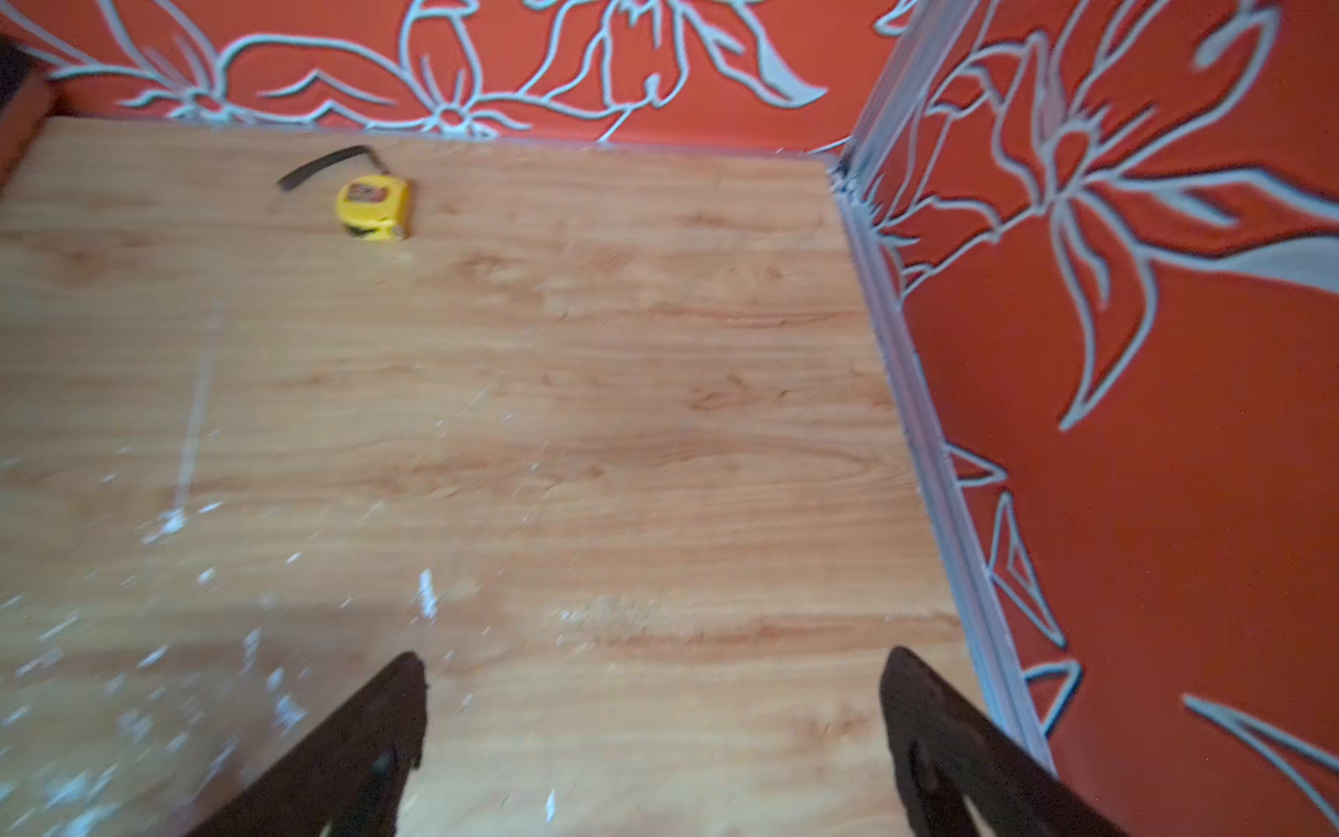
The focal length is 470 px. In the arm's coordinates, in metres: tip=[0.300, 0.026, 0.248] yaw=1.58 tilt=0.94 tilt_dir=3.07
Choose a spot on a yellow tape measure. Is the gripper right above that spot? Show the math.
Yellow tape measure: at (374, 207)
Where the gripper would land: (615, 669)
Error right in the image ≈ -0.226 m
Error up in the image ≈ 0.328 m
Image right, in the arm's axes = (cos(yaw), sin(yaw)) = (cos(1.58), sin(1.58)) = (-0.009, 1.000)
Image up, in the arm's axes = (-sin(yaw), cos(yaw)) = (-1.000, -0.009)
Move = error right · image right + error up · image up = -0.226 · (-0.009, 1.000) + 0.328 · (-1.000, -0.009) = (-0.326, -0.229) m
Goal = tip + move = (0.300, 0.026) + (-0.326, -0.229) = (-0.026, -0.203) m
Distance to move = √((-0.326)² + (-0.229)²) = 0.398 m
Lined up (within 0.02 m)? 0.398 ≥ 0.02, so no
